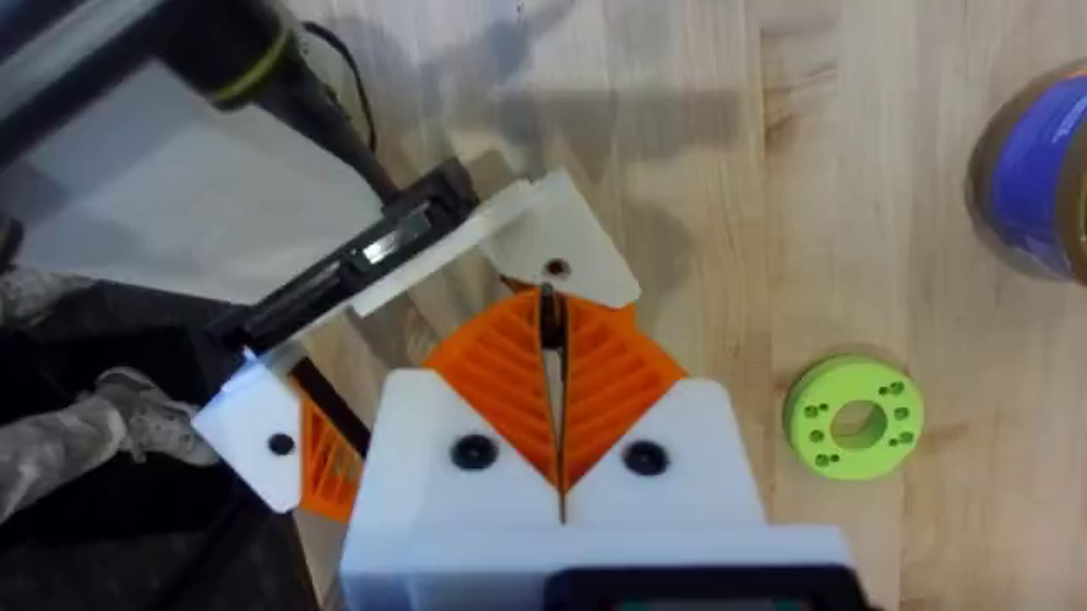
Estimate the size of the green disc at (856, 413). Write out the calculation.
Physical size ≈ 8.6 cm
Opposite edges: (806, 464), (898, 372)
Size in the image = √((898 − 806)² + (464 − 372)²) = 130 px
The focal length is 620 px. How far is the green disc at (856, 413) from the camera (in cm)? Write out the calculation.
Depth = focal length × physical size ÷ size in the image = 620 × 8.6 ÷ 130 = 41.0 cm
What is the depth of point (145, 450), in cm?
140.3
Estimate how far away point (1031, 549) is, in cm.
46.5
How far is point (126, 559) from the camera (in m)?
1.535
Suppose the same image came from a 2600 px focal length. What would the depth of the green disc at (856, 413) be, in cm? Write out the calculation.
Depth = focal length × physical size ÷ size in the image = 2600 × 8.6 ÷ 130 = 172.0 cm
